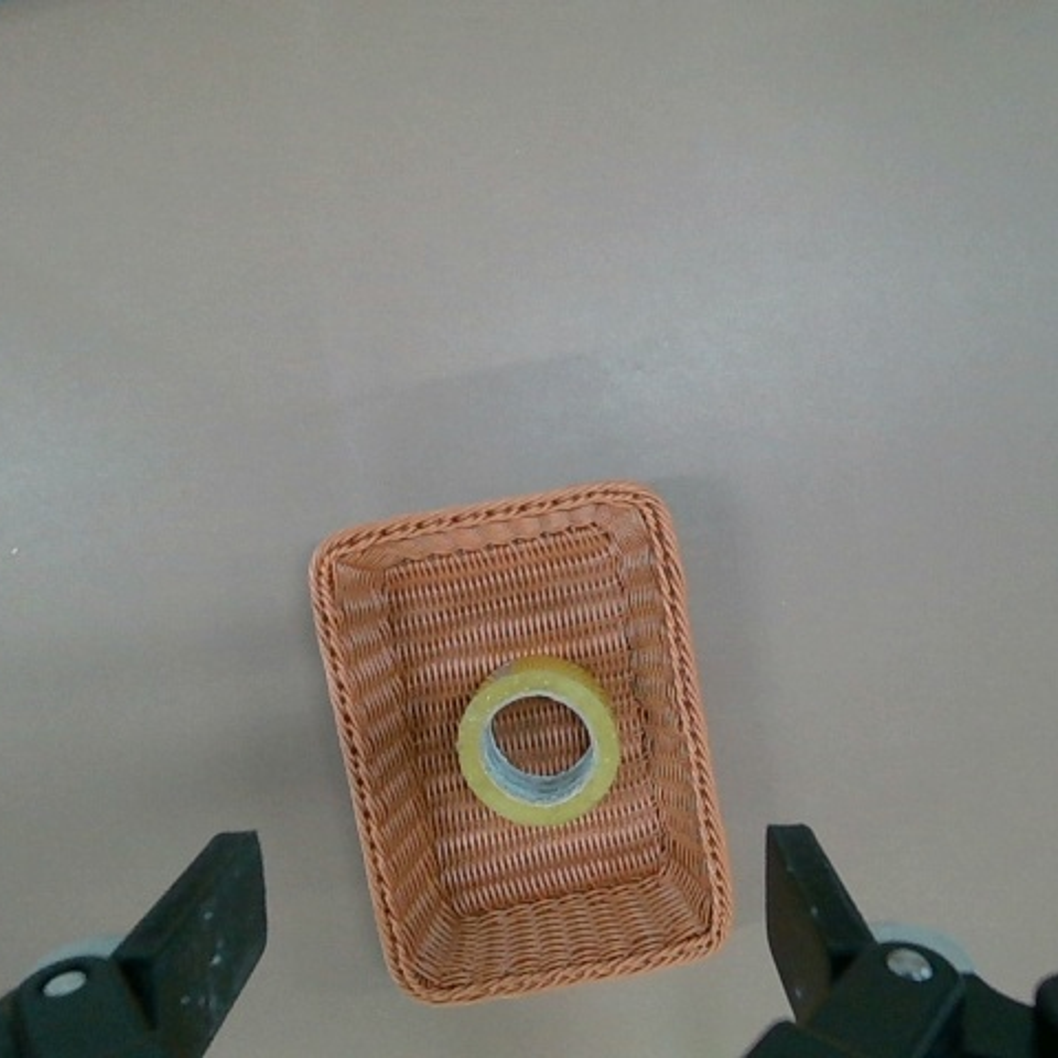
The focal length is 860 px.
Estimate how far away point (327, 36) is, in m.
0.58
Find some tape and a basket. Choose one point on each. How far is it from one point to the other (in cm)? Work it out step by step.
Tape: at (519, 794), depth ≈ 59.6 cm
Basket: at (494, 904), depth ≈ 63.4 cm
Difference across the image ≈ 9.7 cm
Depth difference = 63.4 − 59.6 = 3.8 cm
Total distance = √(difference across the image² + depth difference²) = √(9.7² + 3.8²) = 10.4 cm
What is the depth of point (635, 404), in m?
0.61
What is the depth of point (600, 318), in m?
0.60
